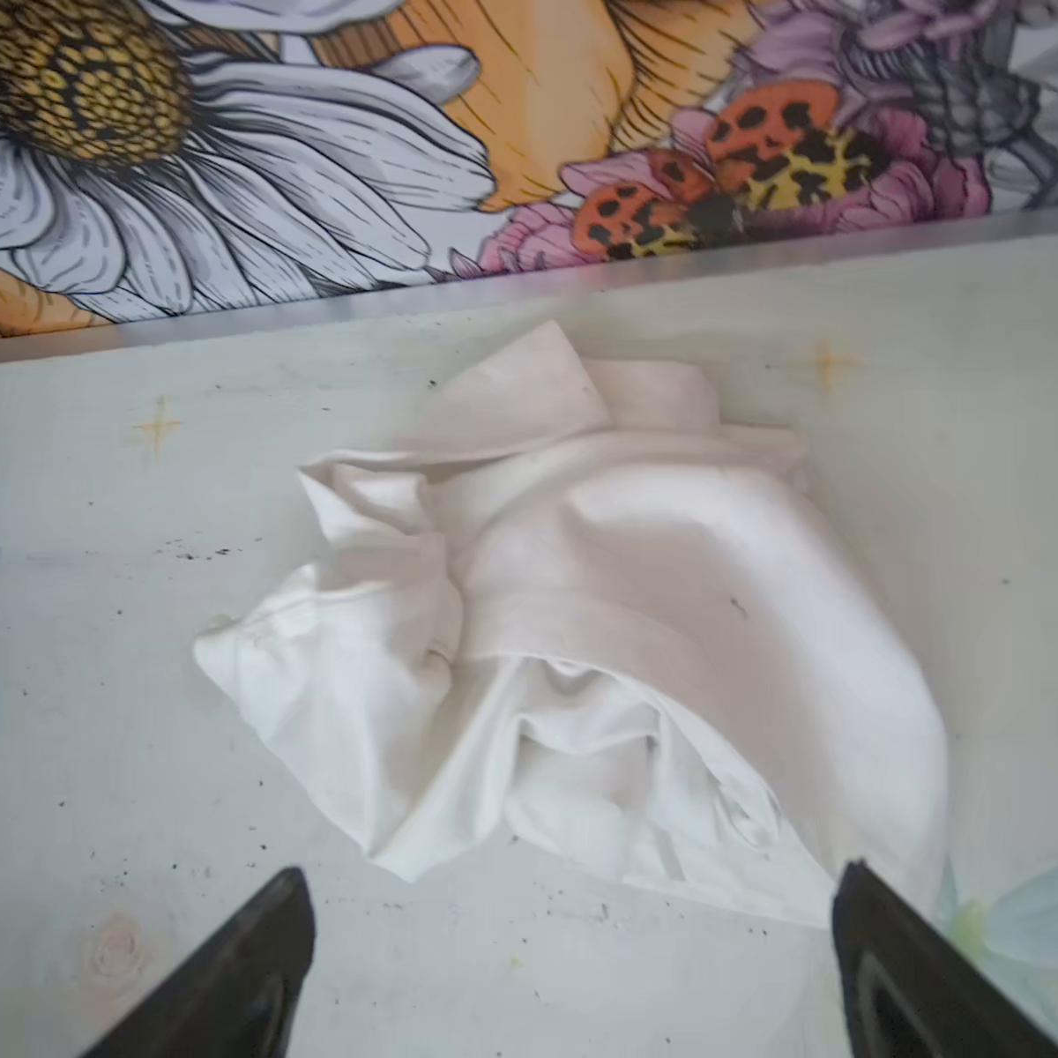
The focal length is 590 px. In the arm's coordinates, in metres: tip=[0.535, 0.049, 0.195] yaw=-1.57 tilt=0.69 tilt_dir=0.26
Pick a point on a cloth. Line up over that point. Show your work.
Cloth: pixel (580, 644)
Spot straight below the gripper: (636, 776)
Offset right in the image ≈ -0.013 m
Offset up in the image ≈ 0.042 m
Image right, in the arm's axes = (cos(yaw), sin(yaw)) = (cos(-1.57), sin(-1.57)) = (0.001, -1.000)
Image up, in the arm's axes = (-sin(yaw), cos(yaw)) = (1.000, 0.001)
Move = offset right * image right + offset up * image up = -0.013 * (0.001, -1.000) + 0.042 * (1.000, 0.001) = (0.042, 0.013) m
New position = tip + move = (0.535, 0.049) + (0.042, 0.013) = (0.577, 0.062) m
Length of the move = sqrt(0.042^2 + 0.013^2) = 0.044 m
Lined up already (within 0.02 m)? 0.044 >= 0.02, so no
